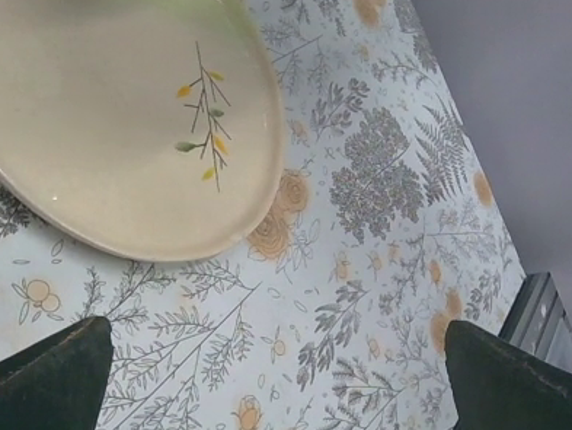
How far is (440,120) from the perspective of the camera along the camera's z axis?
60.6 cm

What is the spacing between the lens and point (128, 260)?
0.280 metres

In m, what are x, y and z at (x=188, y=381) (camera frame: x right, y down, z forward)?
(-0.050, 0.085, 0.286)

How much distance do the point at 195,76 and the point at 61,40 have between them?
0.260 feet

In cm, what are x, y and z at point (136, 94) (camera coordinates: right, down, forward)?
(-7.9, -6.3, 30.4)

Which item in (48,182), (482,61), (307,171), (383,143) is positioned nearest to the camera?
(48,182)

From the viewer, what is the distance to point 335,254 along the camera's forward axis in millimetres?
408

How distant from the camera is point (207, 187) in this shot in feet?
1.058

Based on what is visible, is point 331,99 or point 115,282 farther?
point 331,99

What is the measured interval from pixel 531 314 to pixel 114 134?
21.60 inches

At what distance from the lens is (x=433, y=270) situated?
509 millimetres

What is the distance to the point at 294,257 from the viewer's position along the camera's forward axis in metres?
0.373

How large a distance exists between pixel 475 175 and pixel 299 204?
0.317m

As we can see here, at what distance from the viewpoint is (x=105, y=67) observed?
0.296 m

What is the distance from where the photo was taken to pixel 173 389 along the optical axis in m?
0.278

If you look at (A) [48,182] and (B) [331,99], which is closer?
(A) [48,182]

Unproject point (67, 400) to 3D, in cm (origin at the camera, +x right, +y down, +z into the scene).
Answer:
(-4.6, 3.9, 11.7)

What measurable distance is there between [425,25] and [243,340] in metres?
0.462

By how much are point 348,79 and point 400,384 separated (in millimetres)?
250

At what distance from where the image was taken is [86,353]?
13.0 centimetres

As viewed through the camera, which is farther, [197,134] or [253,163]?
[253,163]

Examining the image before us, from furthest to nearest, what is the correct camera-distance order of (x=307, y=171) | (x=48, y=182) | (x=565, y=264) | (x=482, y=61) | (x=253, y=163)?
(x=565, y=264), (x=482, y=61), (x=307, y=171), (x=253, y=163), (x=48, y=182)

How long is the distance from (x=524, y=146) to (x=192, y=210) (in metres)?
0.488
